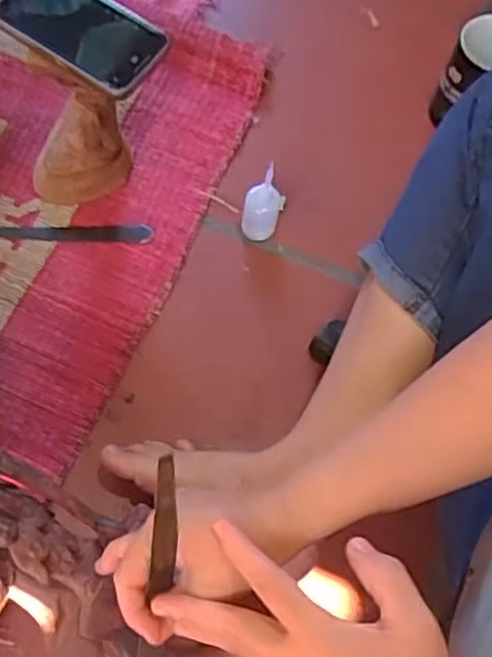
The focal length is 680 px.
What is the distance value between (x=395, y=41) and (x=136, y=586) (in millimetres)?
748

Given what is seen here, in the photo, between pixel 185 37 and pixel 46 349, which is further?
pixel 185 37

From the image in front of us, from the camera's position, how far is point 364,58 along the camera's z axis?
0.89 metres

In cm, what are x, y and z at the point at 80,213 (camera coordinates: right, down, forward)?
(-17.7, -11.9, 73.4)

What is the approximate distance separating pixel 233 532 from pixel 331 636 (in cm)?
7.3

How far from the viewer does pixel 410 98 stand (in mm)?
866

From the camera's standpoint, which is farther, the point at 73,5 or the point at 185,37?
the point at 185,37

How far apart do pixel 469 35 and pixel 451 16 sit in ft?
0.47

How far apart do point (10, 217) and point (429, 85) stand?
1.660ft

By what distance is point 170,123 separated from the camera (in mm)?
805

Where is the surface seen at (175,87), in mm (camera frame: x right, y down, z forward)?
(-84, -269, 820)

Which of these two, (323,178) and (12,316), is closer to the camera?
(12,316)

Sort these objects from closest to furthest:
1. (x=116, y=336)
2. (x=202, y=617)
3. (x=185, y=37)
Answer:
(x=202, y=617) < (x=116, y=336) < (x=185, y=37)

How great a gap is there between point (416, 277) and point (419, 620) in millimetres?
271

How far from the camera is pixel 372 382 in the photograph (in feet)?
1.79

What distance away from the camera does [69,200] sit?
29.43 inches

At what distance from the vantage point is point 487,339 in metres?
0.38

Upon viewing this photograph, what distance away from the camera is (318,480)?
0.39 m

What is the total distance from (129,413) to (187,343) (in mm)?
96

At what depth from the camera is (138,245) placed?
2.370 feet

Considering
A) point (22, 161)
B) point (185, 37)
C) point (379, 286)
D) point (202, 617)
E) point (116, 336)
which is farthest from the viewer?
point (185, 37)

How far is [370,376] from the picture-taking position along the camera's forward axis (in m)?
0.55

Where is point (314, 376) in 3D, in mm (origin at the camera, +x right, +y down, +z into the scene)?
(67, 50, 696)
